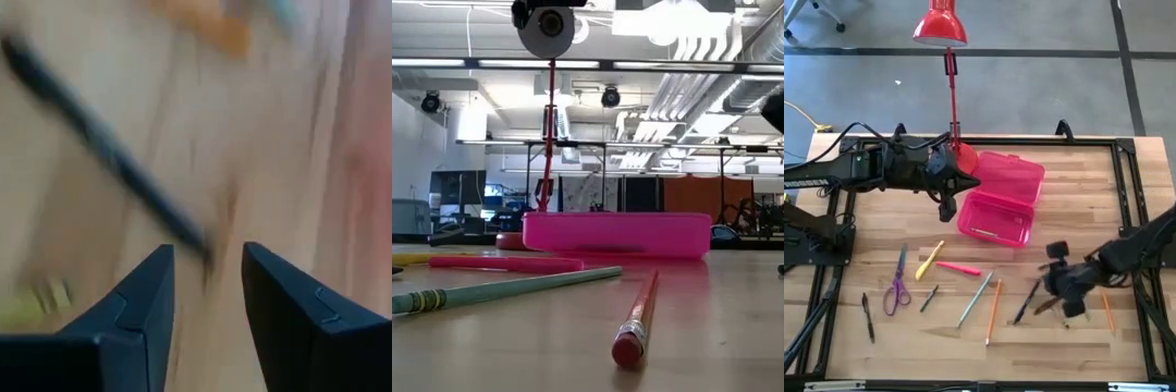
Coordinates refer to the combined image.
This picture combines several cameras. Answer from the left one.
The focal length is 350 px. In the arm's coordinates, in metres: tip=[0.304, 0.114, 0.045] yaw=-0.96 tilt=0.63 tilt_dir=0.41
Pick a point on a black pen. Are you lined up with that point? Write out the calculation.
Black pen: at (104, 141)
Spot straight below the gripper: (179, 267)
Gap right in the image ≈ -0.036 m
Gap up in the image ≈ 0.055 m
Image right, in the arm's axes = (cos(yaw), sin(yaw)) = (cos(-0.96), sin(-0.96)) = (0.574, -0.819)
Image up, in the arm's axes = (-sin(yaw), cos(yaw)) = (0.819, 0.574)
Move = gap right * image right + gap up * image up = -0.036 * (0.574, -0.819) + 0.055 * (0.819, 0.574) = (0.024, 0.061) m
Goal = tip + move = (0.304, 0.114) + (0.024, 0.061) = (0.328, 0.175) m
Length of the move = sqrt(0.024^2 + 0.061^2) = 0.066 m
Lined up (within 0.02 m)? 0.066 >= 0.02, so no
